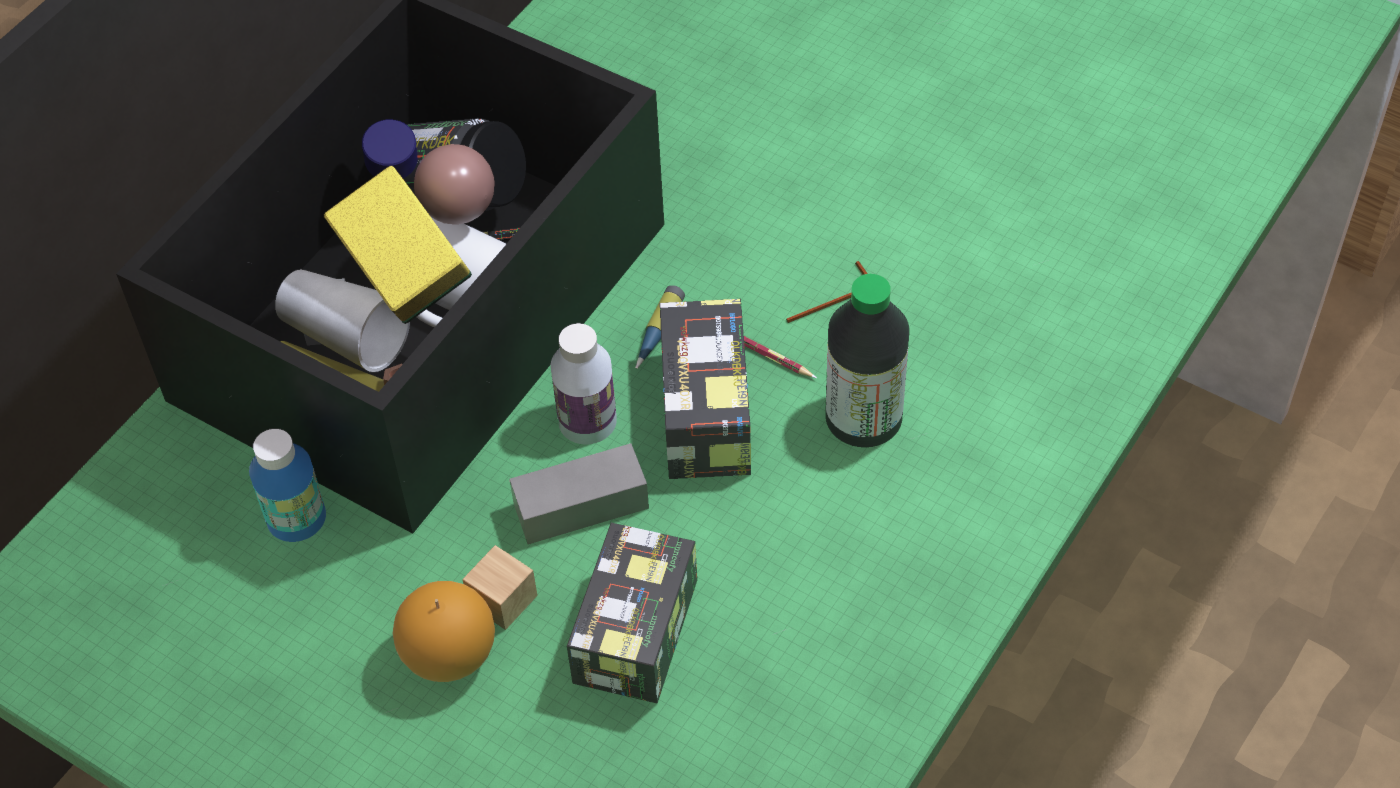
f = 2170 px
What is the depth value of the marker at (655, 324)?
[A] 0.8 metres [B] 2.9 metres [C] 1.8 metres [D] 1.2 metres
[C] 1.8 metres

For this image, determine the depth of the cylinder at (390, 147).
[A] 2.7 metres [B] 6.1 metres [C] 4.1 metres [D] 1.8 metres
[D] 1.8 metres

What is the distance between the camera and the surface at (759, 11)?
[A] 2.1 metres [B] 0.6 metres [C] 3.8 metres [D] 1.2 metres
[A] 2.1 metres

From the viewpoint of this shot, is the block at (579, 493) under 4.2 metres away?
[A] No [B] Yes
[B] Yes

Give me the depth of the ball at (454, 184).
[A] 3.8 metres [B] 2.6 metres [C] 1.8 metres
[C] 1.8 metres

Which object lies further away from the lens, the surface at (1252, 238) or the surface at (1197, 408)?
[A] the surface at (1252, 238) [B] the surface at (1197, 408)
[B] the surface at (1197, 408)

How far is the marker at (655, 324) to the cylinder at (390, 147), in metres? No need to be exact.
0.3 metres.

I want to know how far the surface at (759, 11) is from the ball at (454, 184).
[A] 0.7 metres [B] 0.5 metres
[B] 0.5 metres

